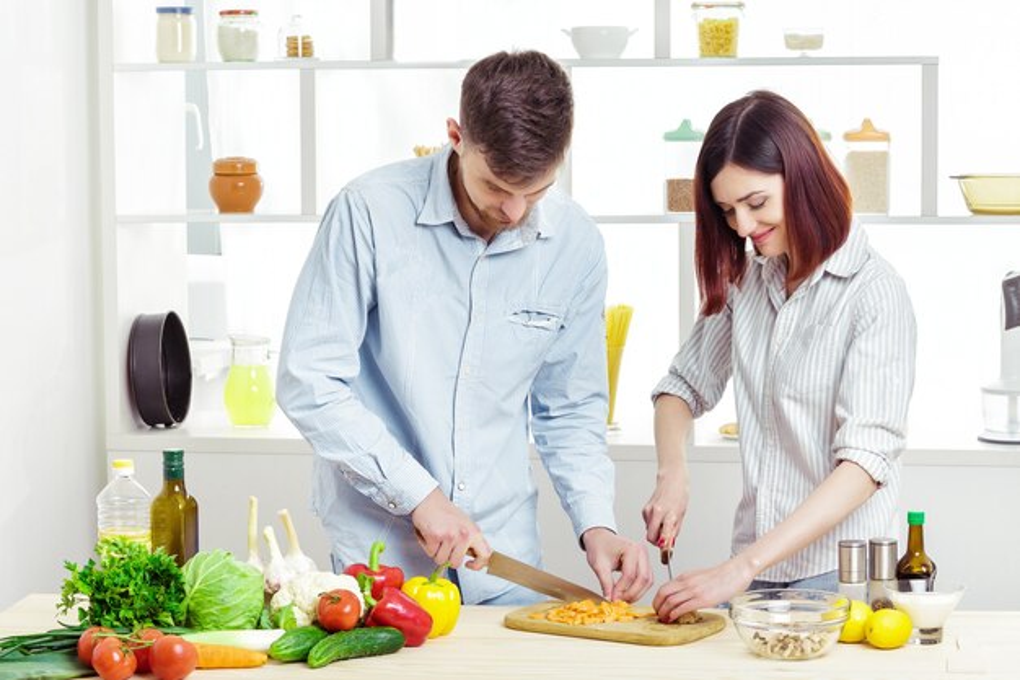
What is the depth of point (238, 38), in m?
3.91
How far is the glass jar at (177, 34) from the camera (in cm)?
396.0
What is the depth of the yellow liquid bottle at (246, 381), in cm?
401.2
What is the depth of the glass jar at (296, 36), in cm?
396.9
